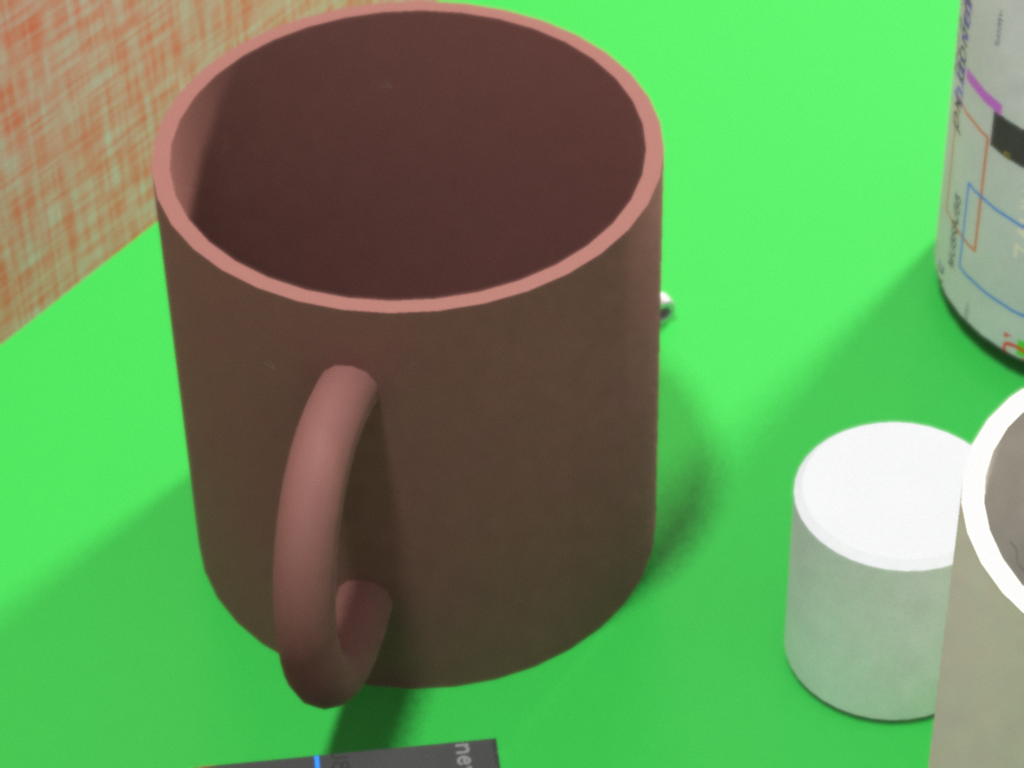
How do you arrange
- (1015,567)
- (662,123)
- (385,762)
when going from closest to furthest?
(1015,567)
(385,762)
(662,123)

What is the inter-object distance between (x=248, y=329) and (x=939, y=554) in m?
0.120

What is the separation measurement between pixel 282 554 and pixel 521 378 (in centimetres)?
5.1

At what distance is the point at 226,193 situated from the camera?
1.709 ft

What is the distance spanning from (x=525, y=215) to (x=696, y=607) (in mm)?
80

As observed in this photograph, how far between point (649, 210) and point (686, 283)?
120mm

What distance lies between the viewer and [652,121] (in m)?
0.492

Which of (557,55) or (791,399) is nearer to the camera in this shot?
(557,55)

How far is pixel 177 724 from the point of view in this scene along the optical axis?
0.509m

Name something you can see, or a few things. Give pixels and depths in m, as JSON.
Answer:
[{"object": "mug", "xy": [421, 393], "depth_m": 0.468}]

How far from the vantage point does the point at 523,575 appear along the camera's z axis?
19.74 inches

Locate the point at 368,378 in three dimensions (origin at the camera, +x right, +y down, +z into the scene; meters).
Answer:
(-0.023, -0.001, 0.465)

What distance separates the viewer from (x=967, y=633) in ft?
1.310

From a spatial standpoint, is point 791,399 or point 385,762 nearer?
point 385,762

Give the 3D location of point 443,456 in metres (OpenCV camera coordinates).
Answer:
(-0.011, 0.012, 0.477)

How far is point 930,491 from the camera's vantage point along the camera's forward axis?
0.492 m

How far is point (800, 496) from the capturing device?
0.493m

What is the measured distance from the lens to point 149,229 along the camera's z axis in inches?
24.11
